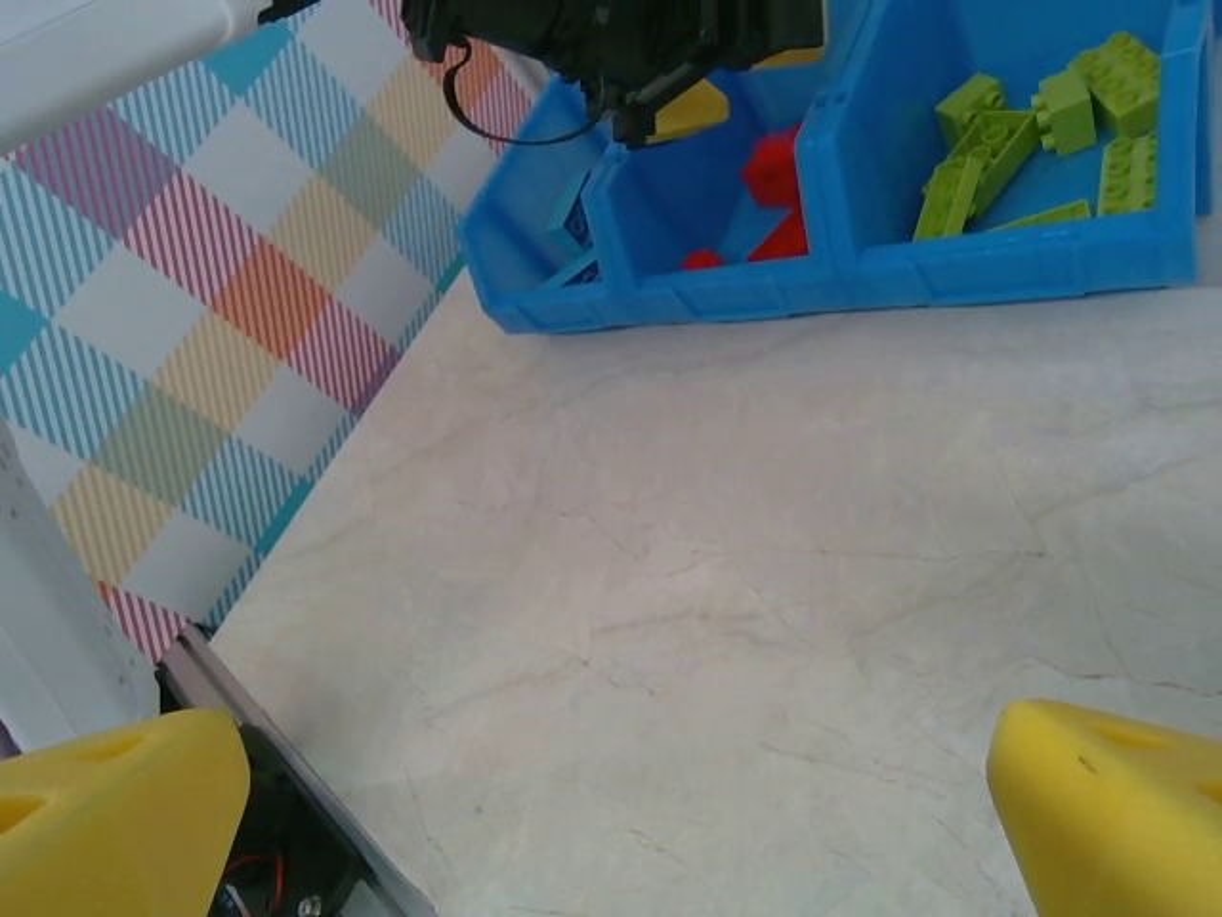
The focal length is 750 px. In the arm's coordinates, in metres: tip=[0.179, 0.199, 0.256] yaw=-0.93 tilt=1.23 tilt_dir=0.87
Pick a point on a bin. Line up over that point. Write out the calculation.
Bin: at (993, 268)
Going straight down, the gripper lands: below the image
Gap right in the image ~ 0.090 m
Gap up in the image ~ 0.267 m
Image right, in the arm's axes = (cos(yaw), sin(yaw)) = (cos(-0.93), sin(-0.93)) = (0.598, -0.802)
Image up, in the arm's axes = (-sin(yaw), cos(yaw)) = (0.802, 0.598)
Move = gap right * image right + gap up * image up = 0.090 * (0.598, -0.802) + 0.267 * (0.802, 0.598) = (0.268, 0.087) m
Goal = tip + move = (0.179, 0.199) + (0.268, 0.087) = (0.447, 0.286) m
Length of the move = sqrt(0.268**2 + 0.087**2) = 0.282 m
Lined up before the move (within 0.02 m)? 0.282 >= 0.02, so no
